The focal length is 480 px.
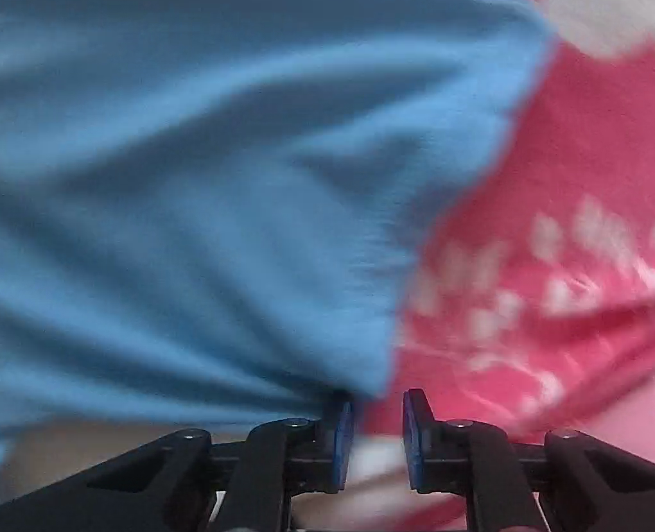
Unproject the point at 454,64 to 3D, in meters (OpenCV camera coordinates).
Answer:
(0.032, -0.054, 0.116)

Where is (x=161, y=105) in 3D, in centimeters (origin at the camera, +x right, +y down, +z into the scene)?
(-3.5, -3.4, 9.3)

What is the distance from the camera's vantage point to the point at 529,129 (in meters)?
0.154

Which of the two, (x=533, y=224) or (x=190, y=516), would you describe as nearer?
(x=190, y=516)

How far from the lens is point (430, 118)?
0.115 m

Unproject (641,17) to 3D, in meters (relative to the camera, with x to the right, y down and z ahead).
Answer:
(0.140, -0.119, 0.165)

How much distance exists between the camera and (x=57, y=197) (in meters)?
0.088

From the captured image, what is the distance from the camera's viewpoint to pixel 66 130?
0.087 m

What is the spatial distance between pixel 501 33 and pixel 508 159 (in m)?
0.047

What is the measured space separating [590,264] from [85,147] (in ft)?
0.620

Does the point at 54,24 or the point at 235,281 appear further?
the point at 235,281

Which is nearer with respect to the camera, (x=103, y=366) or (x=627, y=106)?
(x=103, y=366)

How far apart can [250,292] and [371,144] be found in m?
0.045

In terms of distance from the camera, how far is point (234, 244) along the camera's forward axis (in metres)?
0.108

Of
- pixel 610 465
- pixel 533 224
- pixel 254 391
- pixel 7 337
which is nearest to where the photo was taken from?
pixel 610 465

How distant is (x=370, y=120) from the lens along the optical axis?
0.112m

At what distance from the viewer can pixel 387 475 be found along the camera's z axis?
0.494ft

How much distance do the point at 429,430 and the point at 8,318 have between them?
0.095 meters

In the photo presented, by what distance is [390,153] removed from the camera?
114 mm

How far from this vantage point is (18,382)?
93 mm

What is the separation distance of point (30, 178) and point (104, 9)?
3.8 cm

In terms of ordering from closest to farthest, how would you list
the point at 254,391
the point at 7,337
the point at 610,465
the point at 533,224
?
the point at 610,465
the point at 7,337
the point at 254,391
the point at 533,224
